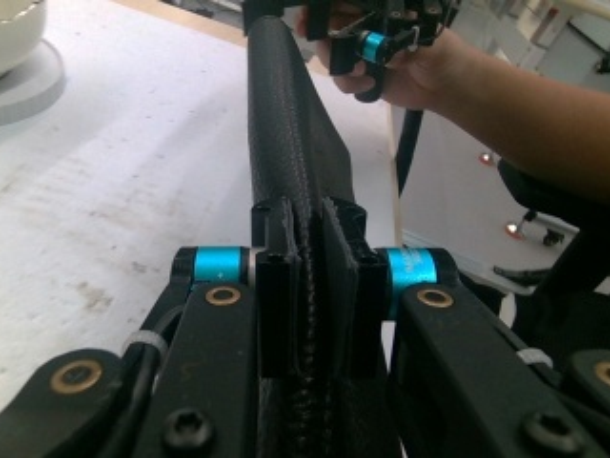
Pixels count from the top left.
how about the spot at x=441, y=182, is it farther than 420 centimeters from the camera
no
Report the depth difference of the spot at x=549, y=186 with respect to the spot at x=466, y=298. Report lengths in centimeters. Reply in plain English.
Relative to the camera, the spot at x=549, y=186 is deeper than the spot at x=466, y=298 by 32.6 centimeters.
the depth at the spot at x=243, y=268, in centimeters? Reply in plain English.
The spot at x=243, y=268 has a depth from the camera of 8.8 centimeters.
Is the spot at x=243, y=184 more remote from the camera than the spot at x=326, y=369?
yes
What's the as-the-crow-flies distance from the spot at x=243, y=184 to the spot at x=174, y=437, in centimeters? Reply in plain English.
The spot at x=243, y=184 and the spot at x=174, y=437 sit about 28.8 centimeters from each other.
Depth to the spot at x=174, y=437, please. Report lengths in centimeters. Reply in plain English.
In this image, the depth of the spot at x=174, y=437 is roughly 4.3 centimeters.
